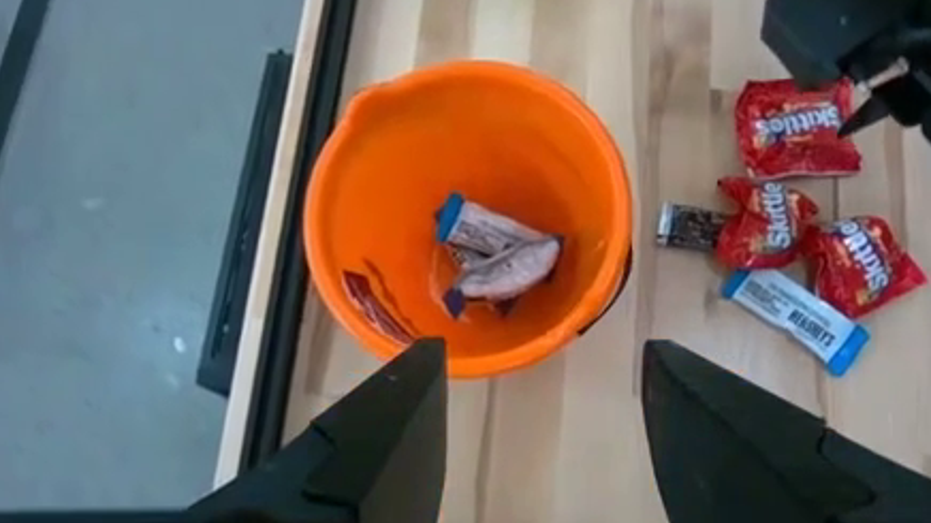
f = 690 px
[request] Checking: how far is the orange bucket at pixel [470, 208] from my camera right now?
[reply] 445 millimeters
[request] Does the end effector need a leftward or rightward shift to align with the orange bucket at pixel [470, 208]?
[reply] Left
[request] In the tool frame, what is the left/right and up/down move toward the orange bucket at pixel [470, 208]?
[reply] Left by 20 millimeters / down by 72 millimeters
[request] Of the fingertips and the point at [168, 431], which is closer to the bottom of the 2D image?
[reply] The point at [168, 431]
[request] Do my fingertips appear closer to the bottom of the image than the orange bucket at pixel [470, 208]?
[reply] Yes
